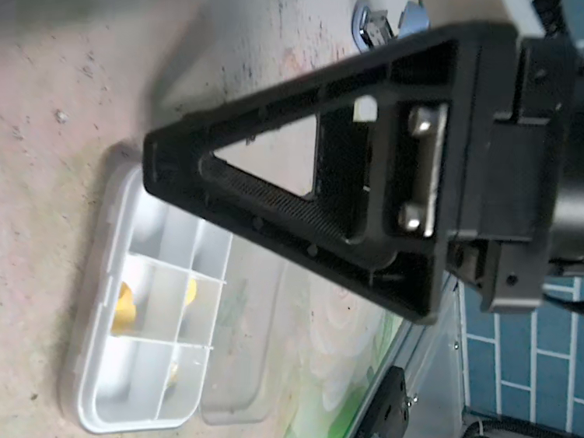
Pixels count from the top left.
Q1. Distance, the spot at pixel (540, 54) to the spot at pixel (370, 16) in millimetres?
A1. 260

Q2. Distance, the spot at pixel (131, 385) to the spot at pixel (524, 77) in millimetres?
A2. 165

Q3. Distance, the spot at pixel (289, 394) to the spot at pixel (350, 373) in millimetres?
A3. 94

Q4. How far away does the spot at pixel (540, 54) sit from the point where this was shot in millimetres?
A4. 126

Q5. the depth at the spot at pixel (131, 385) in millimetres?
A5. 199

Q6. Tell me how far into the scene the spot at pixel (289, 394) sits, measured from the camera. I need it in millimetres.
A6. 328

